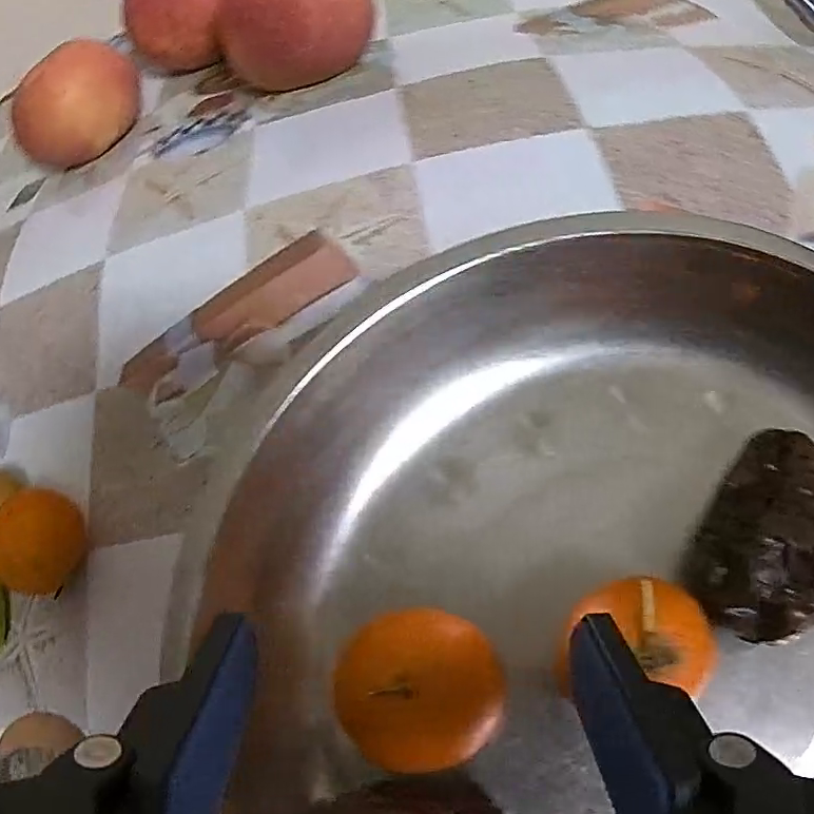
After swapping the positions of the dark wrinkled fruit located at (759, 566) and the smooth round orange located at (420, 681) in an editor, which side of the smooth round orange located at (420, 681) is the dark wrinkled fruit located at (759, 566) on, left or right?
left
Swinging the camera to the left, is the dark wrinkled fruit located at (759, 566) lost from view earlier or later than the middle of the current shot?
earlier
